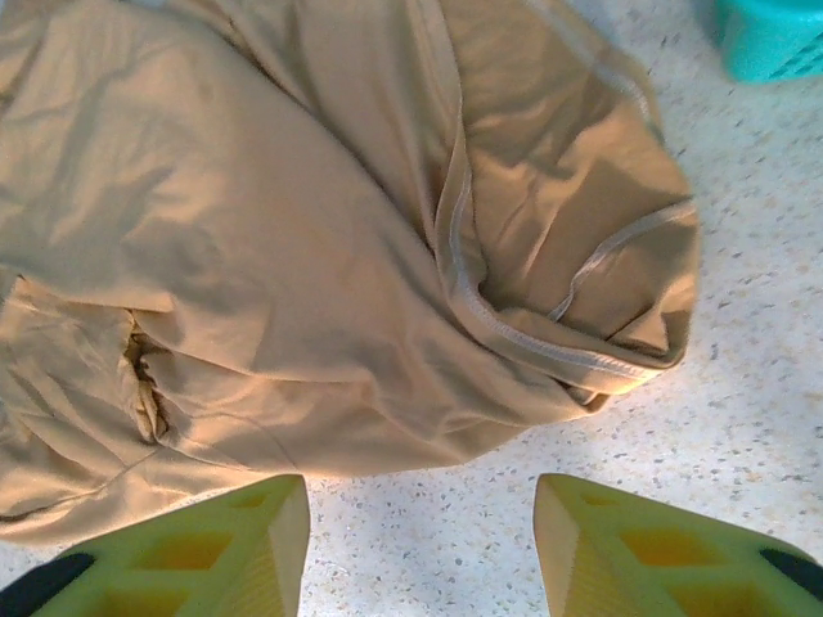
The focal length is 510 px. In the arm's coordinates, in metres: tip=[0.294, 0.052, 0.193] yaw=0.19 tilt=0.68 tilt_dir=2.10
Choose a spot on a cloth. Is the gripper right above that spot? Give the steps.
Cloth: at (318, 237)
Spot straight below the gripper: (509, 438)
Offset right in the picture ≈ -0.112 m
Offset up in the picture ≈ 0.120 m
Picture right, in the arm's axes = (cos(yaw), sin(yaw)) = (cos(0.19), sin(0.19)) = (0.982, 0.189)
Picture up, in the arm's axes = (-sin(yaw), cos(yaw)) = (-0.189, 0.982)
Move = offset right * picture right + offset up * picture up = -0.112 * (0.982, 0.189) + 0.120 * (-0.189, 0.982) = (-0.133, 0.097) m
Goal = tip + move = (0.294, 0.052) + (-0.133, 0.097) = (0.161, 0.149) m
Length of the move = sqrt((-0.133)^2 + 0.097^2) = 0.165 m
Lined up (within 0.02 m)? 0.165 >= 0.02, so no
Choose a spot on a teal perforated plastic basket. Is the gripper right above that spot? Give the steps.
Teal perforated plastic basket: at (769, 37)
Spot straight below the gripper: (509, 438)
Offset right in the picture ≈ 0.117 m
Offset up in the picture ≈ 0.161 m
Picture right, in the arm's axes = (cos(yaw), sin(yaw)) = (cos(0.19), sin(0.19)) = (0.982, 0.189)
Picture up, in the arm's axes = (-sin(yaw), cos(yaw)) = (-0.189, 0.982)
Move = offset right * picture right + offset up * picture up = 0.117 * (0.982, 0.189) + 0.161 * (-0.189, 0.982) = (0.084, 0.180) m
Goal = tip + move = (0.294, 0.052) + (0.084, 0.180) = (0.378, 0.232) m
Length of the move = sqrt(0.084^2 + 0.180^2) = 0.199 m
Lined up (within 0.02 m)? 0.199 >= 0.02, so no
